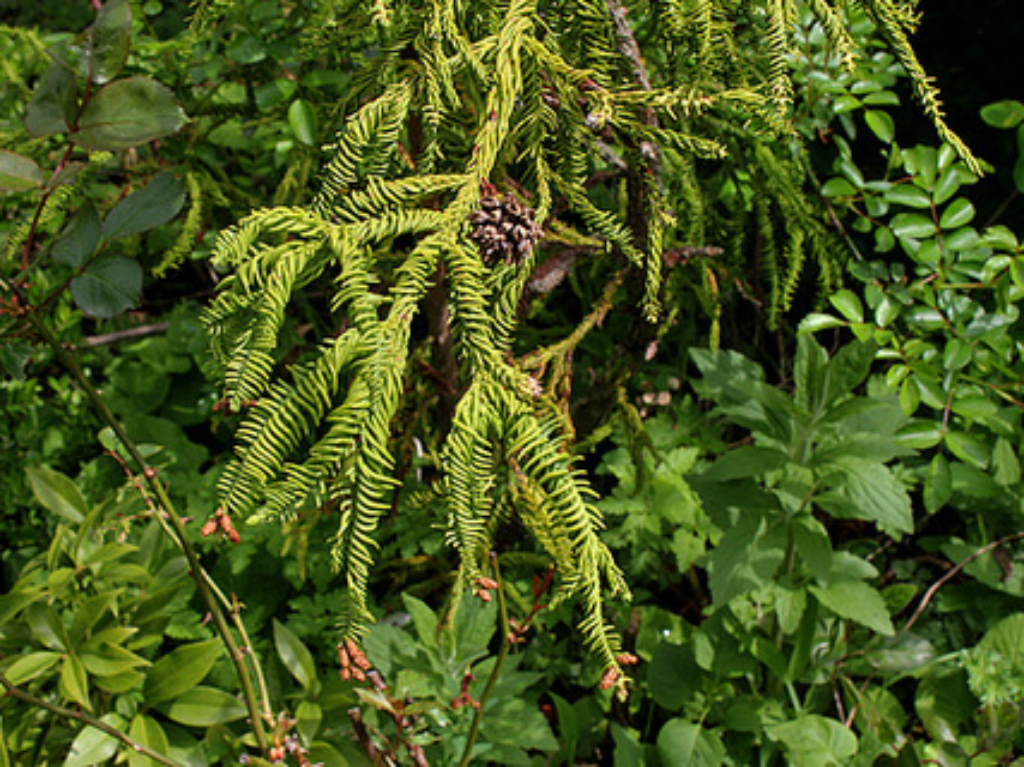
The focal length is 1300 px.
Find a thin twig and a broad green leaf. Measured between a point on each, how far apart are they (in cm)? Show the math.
Thin twig: pixel (178, 528), depth: about 38.9 cm
Broad green leaf: pixel (128, 116), depth: about 38.4 cm
Offset across the image: about 12.3 cm
Depth offset = 38.9 - 38.4 = 0.5 cm
Distance = sqrt(offset across the image^2 + depth offset^2) = sqrt(12.3^2 + 0.5^2) = 12.3 cm
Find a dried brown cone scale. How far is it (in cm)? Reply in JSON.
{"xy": [504, 231], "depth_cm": 35.8}
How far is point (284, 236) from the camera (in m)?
0.355
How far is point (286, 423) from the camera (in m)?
0.332
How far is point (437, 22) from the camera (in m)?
0.369
